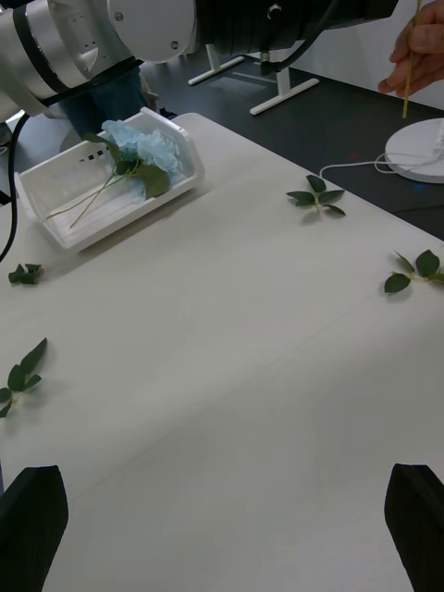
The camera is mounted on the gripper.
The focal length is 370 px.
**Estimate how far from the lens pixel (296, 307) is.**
55.3 cm

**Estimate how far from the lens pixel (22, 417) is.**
54.4 cm

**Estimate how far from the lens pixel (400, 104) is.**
228.2 cm

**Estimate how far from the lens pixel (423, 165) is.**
178.2 cm

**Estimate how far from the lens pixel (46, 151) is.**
316.6 cm

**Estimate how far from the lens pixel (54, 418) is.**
53.1 cm

